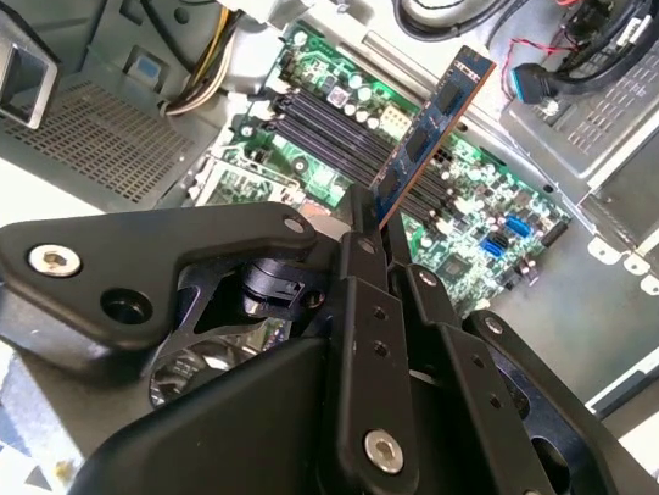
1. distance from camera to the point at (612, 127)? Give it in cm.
21.3 cm
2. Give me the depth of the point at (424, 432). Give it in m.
0.078 m
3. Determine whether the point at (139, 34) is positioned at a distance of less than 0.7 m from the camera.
yes
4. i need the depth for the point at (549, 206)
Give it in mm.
351 mm
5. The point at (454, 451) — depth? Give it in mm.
76 mm
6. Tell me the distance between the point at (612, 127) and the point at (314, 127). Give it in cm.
18.1 cm
